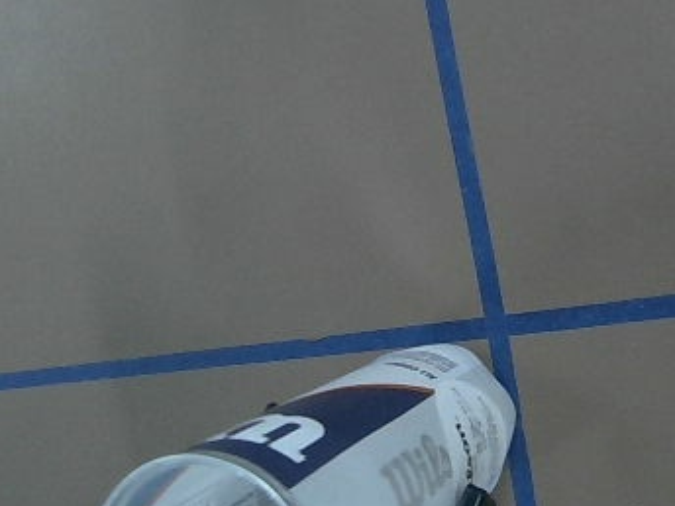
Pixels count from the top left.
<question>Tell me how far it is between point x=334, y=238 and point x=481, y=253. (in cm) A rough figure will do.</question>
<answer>Approximately 8 cm</answer>
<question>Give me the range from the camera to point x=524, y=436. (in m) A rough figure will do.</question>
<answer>Approximately 0.42 m</answer>
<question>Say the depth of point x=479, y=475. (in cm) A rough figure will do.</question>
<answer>Approximately 35 cm</answer>
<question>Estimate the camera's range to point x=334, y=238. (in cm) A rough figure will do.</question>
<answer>Approximately 45 cm</answer>
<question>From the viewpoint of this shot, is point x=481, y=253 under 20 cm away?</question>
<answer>No</answer>
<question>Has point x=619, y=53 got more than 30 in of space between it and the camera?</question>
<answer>No</answer>
